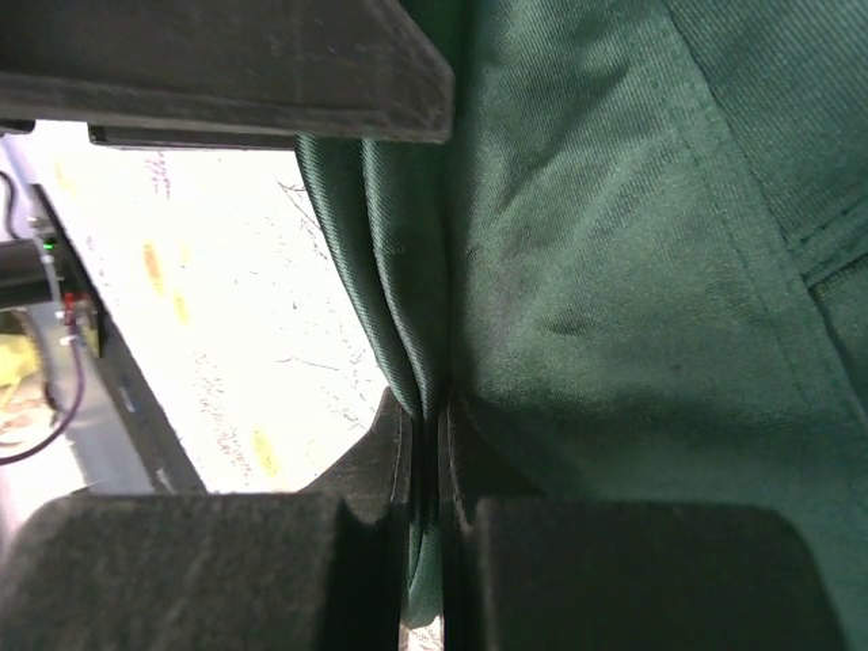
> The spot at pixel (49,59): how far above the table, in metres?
0.084 m
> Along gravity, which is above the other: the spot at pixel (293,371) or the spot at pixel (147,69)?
the spot at pixel (147,69)
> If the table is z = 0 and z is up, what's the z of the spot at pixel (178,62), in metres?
0.070 m
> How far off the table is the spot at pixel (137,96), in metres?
0.077 m
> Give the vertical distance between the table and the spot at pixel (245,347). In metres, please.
0.000 m
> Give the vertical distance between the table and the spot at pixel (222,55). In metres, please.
0.064 m
